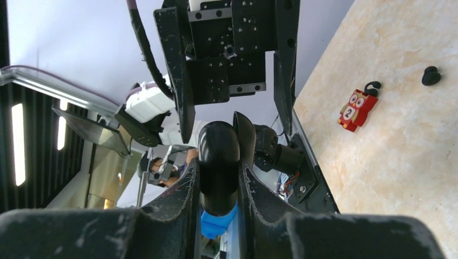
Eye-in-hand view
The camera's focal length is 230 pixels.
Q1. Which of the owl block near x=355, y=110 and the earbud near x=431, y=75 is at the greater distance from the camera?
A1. The owl block

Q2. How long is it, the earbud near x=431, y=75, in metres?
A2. 0.025m

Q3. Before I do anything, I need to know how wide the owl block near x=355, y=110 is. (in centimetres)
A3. 4.6cm

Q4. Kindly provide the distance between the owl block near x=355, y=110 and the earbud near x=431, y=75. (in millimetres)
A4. 122mm

